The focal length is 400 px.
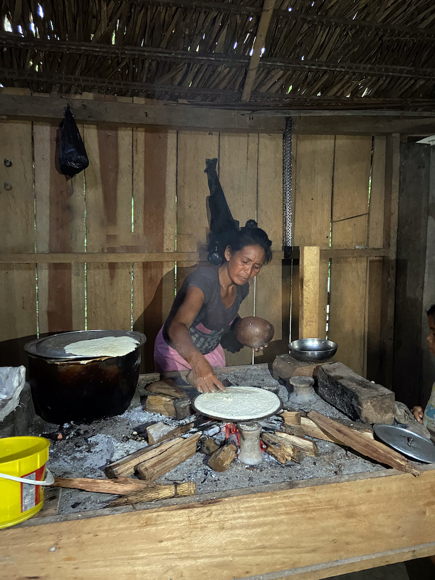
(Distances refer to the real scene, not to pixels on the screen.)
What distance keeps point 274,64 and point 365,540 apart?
3401 mm

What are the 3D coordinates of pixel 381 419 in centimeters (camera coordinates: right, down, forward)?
(90, 70, 216)

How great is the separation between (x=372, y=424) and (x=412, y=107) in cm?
334

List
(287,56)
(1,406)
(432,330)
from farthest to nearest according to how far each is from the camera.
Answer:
(287,56)
(432,330)
(1,406)

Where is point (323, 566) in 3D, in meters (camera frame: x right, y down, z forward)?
(0.42, 1.10, 1.57)

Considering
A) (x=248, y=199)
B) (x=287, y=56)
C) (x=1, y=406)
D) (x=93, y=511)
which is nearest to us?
(x=93, y=511)

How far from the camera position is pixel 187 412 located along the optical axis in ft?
7.22

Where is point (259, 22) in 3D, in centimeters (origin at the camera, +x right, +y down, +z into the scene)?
(32, -202, 299)

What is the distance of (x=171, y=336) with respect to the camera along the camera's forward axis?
2783 mm

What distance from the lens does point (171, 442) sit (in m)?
1.84

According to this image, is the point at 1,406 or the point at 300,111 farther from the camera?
the point at 300,111

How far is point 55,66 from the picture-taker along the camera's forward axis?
3201 mm

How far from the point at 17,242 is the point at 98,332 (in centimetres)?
158

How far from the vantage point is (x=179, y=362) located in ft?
10.5

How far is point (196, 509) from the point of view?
1.43 meters

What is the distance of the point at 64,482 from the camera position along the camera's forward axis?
1566 millimetres

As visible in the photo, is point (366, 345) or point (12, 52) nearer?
point (12, 52)

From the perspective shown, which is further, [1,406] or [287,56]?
[287,56]

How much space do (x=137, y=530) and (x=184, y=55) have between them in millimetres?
3250

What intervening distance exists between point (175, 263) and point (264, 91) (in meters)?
1.79

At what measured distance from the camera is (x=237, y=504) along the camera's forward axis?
1.47 meters

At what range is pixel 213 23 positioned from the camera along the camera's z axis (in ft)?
9.95

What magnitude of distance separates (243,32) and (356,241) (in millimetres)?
2293
